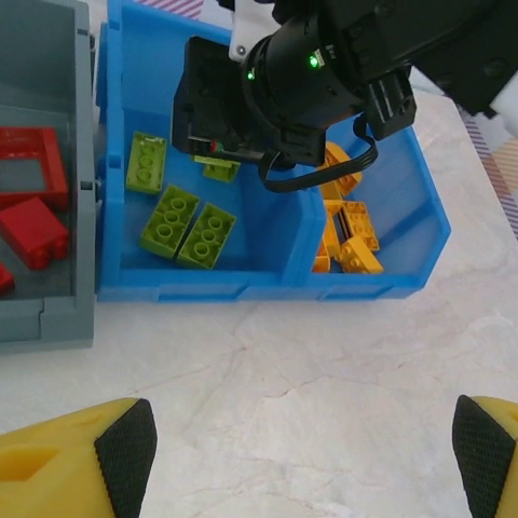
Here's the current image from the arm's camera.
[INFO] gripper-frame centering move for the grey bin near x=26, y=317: left by 17.2 cm, then down by 7.5 cm
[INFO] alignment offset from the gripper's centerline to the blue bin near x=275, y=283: left by 2.1 cm, then down by 10.2 cm
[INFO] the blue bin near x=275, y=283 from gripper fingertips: 26.6 cm
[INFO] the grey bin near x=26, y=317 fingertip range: 24.2 cm
